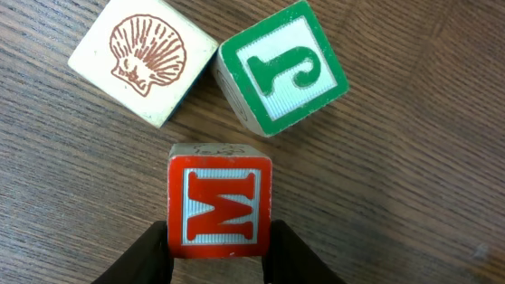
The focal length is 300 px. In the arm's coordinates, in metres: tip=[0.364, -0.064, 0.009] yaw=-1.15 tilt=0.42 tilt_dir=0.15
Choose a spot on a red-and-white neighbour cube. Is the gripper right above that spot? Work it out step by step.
Red-and-white neighbour cube: pixel (219, 172)
Where the gripper would land: (218, 236)
Error right in the picture ≈ -0.001 m
Error up in the picture ≈ 0.023 m
Picture right, in the arm's axes = (cos(yaw), sin(yaw)) = (cos(-1.15), sin(-1.15)) = (0.408, -0.913)
Picture up, in the arm's axes = (-sin(yaw), cos(yaw)) = (0.913, 0.408)
Move = error right × picture right + error up × picture up = -0.001 × (0.408, -0.913) + 0.023 × (0.913, 0.408) = (0.021, 0.010) m
New position = tip + move = (0.364, -0.064) + (0.021, 0.010) = (0.385, -0.054) m
Length of the move = √(0.021² + 0.010²) = 0.023 m
Lined up (within 0.02 m)? 0.023 ≥ 0.02, so no
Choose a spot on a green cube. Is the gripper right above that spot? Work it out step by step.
Green cube: pixel (278, 72)
Where the gripper would land: (218, 236)
Error right in the picture ≈ 0.015 m
Error up in the picture ≈ 0.051 m
Picture right, in the arm's axes = (cos(yaw), sin(yaw)) = (cos(-1.15), sin(-1.15)) = (0.408, -0.913)
Picture up, in the arm's axes = (-sin(yaw), cos(yaw)) = (0.913, 0.408)
Move = error right × picture right + error up × picture up = 0.015 × (0.408, -0.913) + 0.051 × (0.913, 0.408) = (0.053, 0.007) m
New position = tip + move = (0.364, -0.064) + (0.053, 0.007) = (0.417, -0.057) m
Length of the move = √(0.053² + 0.007²) = 0.053 m
Lined up (within 0.02 m)? 0.053 ≥ 0.02, so no
